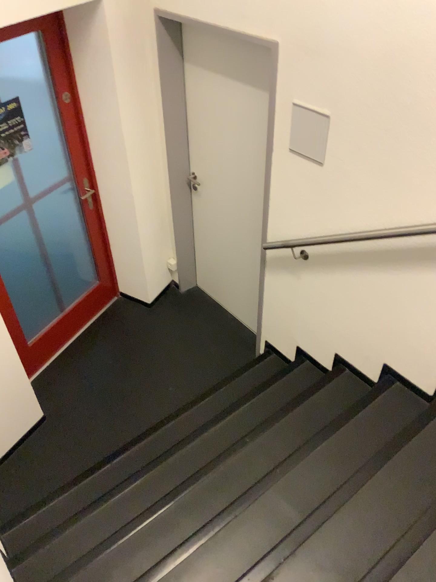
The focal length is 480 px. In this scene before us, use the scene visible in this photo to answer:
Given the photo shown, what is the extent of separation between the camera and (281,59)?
81.1 inches

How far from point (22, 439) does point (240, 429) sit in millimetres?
1350

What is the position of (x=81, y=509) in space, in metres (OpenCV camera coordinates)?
(-0.65, 1.08, 2.32)

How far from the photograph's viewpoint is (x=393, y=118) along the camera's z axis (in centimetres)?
177

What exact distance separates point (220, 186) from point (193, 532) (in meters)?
2.02

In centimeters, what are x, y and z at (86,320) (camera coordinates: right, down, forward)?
(-99, 27, 365)

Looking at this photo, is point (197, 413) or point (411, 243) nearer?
point (411, 243)

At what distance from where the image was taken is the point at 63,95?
2.82m

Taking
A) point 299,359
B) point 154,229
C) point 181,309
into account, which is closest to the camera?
point 299,359

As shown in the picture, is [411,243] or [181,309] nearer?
[411,243]

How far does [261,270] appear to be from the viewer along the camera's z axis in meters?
2.87

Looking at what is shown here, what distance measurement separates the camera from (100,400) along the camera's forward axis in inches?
123

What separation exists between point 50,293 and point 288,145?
6.24 ft

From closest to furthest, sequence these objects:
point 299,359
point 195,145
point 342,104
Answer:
point 342,104 < point 299,359 < point 195,145

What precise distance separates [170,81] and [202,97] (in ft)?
0.69

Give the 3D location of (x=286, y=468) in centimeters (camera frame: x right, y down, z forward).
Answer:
(29, 77, 202)

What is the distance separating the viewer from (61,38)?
2627mm

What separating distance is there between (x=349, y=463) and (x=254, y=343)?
1.33m

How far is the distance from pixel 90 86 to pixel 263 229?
131 centimetres

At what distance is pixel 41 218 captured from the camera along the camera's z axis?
3004 millimetres

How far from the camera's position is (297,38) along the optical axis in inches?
77.2

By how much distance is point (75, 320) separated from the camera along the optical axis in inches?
140

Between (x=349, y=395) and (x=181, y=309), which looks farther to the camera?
(x=181, y=309)
